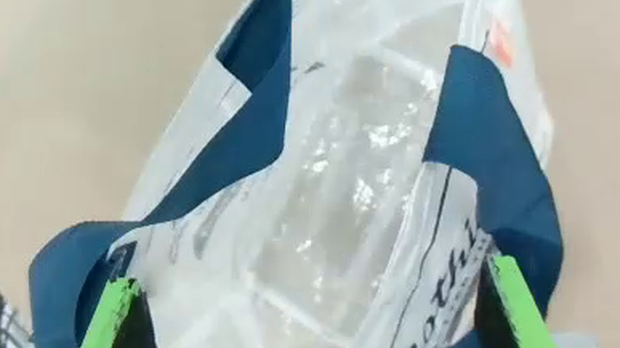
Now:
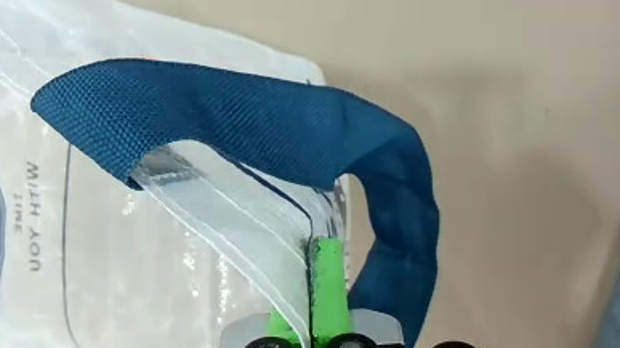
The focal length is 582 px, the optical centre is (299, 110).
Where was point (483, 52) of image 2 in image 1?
[573, 126]
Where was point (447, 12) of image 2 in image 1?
[549, 86]
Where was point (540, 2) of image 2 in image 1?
out of view
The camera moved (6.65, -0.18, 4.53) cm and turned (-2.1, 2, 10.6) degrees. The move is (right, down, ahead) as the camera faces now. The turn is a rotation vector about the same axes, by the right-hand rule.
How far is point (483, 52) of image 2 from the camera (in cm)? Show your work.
Match in image 1: (573, 126)
Lens distortion: too large to triangulate
Depth ≈ 34.8 cm
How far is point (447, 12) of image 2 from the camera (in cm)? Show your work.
Match in image 1: (549, 86)
Lens distortion: too large to triangulate
Depth ≈ 36.0 cm
